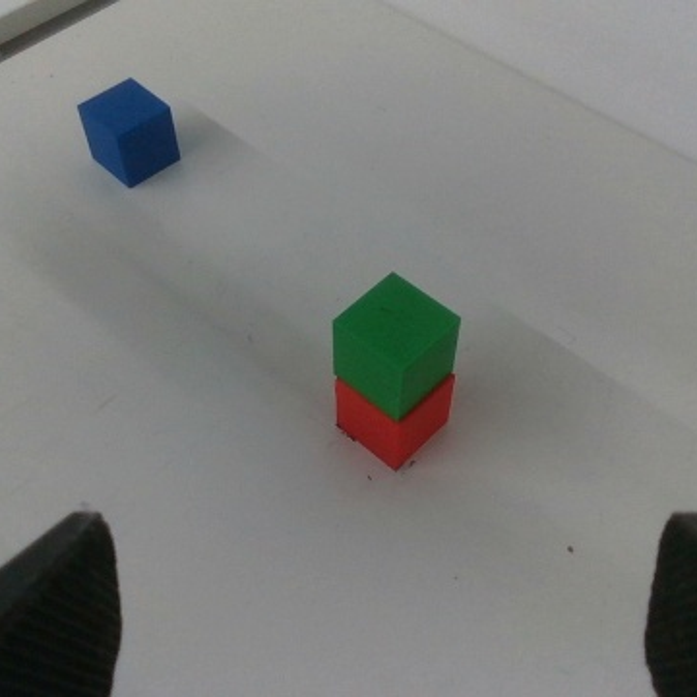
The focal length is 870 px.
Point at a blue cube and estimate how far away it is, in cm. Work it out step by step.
Pixel: (128, 117)
Edge pixels: (91, 153), (170, 111)
Apparent span = sqrt((170 - 91)^2 + (153 - 111)^2) = 89 px
Real span ≈ 7.1 cm
Depth = focal length * real span / apparent span = 870 * 7.1 / 89 = 69.4 cm
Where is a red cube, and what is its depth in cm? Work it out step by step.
Pixel: (390, 436)
Edge pixels: (336, 425), (445, 421)
Apparent span = sqrt((445 - 336)^2 + (425 - 421)^2) = 109 px
Real span ≈ 6.6 cm
Depth = focal length * real span / apparent span = 870 * 6.6 / 109 = 52.7 cm
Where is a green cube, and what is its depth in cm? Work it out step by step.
Pixel: (395, 330)
Edge pixels: (358, 390), (429, 298)
Apparent span = sqrt((429 - 358)^2 + (390 - 298)^2) = 116 px
Real span ≈ 6.5 cm
Depth = focal length * real span / apparent span = 870 * 6.5 / 116 = 48.8 cm
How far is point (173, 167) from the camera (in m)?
0.682
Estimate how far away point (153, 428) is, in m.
0.547
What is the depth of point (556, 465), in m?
0.528
